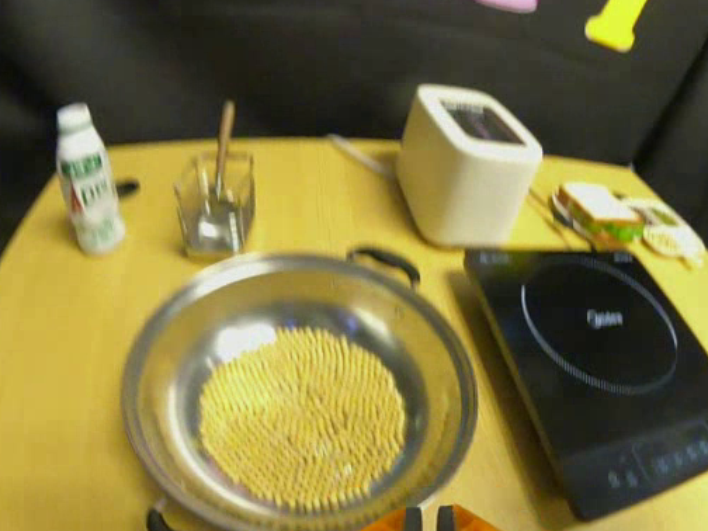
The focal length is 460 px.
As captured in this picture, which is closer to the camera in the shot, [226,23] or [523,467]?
[523,467]

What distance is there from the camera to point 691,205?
0.926 metres

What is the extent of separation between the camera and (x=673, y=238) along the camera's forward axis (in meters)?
0.634

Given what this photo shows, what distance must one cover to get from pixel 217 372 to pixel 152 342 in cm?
6.9

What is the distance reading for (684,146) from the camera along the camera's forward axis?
2.919 ft

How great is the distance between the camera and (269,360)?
40.2cm

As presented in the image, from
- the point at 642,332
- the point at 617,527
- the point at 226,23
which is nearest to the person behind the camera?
the point at 617,527

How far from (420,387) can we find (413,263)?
0.224 meters

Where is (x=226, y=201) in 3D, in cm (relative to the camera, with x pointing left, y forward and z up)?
(14.8, 50.7, 8.4)

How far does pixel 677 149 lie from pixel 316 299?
1041mm

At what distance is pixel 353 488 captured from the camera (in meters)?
0.313

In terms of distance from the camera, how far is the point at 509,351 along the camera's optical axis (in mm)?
392

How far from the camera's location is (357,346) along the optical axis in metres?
0.421

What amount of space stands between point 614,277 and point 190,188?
51.6 centimetres

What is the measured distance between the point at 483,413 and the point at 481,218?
0.278 metres

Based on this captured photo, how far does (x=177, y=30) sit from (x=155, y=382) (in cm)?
64.9

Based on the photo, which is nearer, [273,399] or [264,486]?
[264,486]

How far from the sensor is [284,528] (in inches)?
10.14

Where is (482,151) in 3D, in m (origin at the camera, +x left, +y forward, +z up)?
(-0.139, 0.482, 0.148)

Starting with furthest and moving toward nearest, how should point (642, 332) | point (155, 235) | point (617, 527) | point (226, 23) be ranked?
point (226, 23)
point (155, 235)
point (642, 332)
point (617, 527)

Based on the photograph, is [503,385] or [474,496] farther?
[503,385]

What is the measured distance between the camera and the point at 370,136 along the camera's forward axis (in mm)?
899

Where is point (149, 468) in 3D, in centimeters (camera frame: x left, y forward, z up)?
(15.0, 26.3, -15.1)
